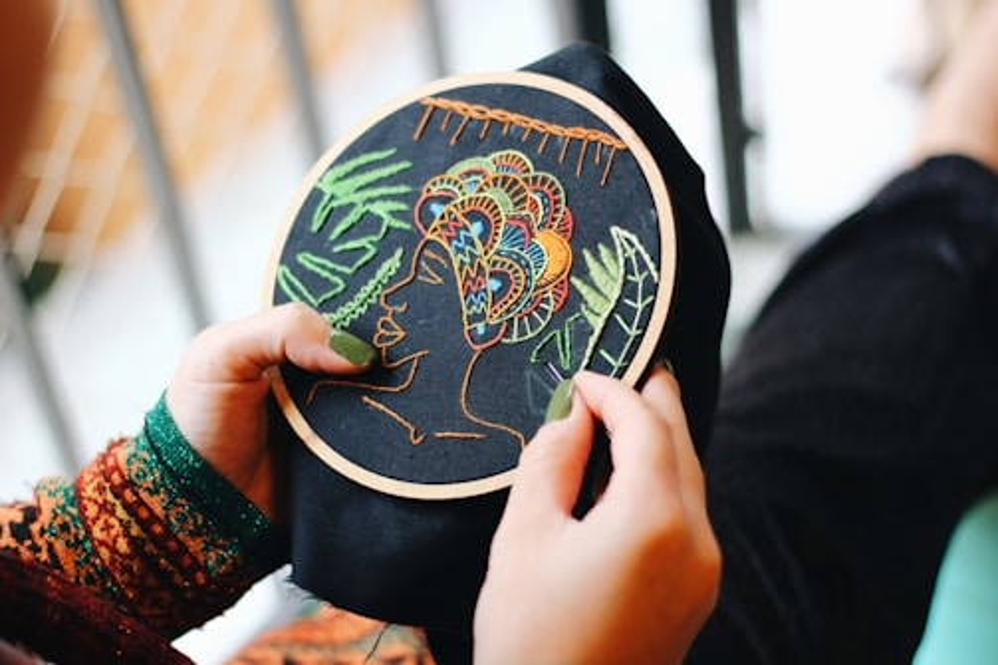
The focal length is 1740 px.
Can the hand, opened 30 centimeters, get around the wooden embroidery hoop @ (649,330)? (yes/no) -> yes
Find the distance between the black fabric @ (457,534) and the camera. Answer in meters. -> Roughly 0.576 meters from the viewpoint.
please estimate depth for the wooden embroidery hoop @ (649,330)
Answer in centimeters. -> About 56.2 centimeters.
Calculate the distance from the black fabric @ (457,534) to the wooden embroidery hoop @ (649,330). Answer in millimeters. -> Around 93 millimeters.
